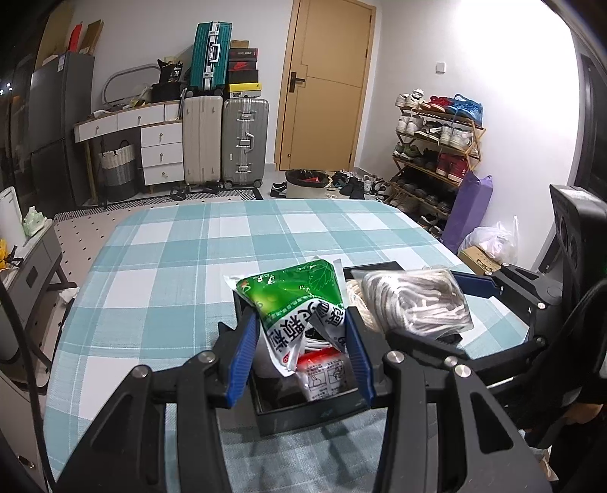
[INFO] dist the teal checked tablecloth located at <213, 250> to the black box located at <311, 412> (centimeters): 28.5
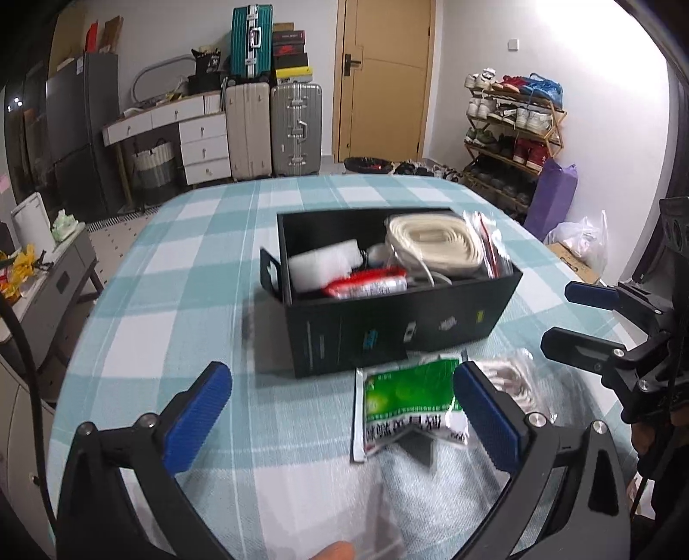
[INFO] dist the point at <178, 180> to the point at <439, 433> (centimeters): 215.8
